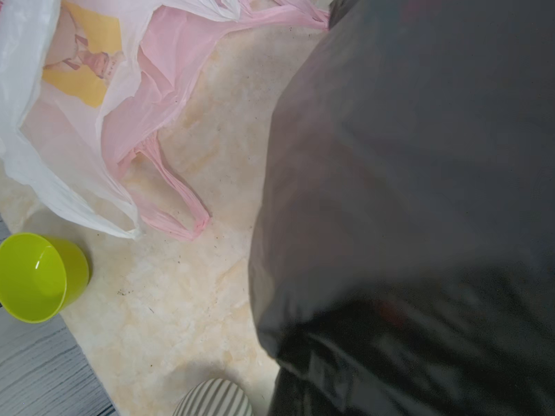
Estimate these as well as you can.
What's the depth to the point at (36, 298)?
A: 8.4 cm
B: 21.5 cm
C: 13.5 cm
D: 34.3 cm
=> D
Please tell me the depth of the point at (249, 208) as seen from the camera.
A: 7.0 cm
B: 11.4 cm
C: 30.9 cm
D: 18.8 cm
=> C
what is distance of the point at (162, 274) to the camera
A: 71.6 cm
B: 33.5 cm
=> B
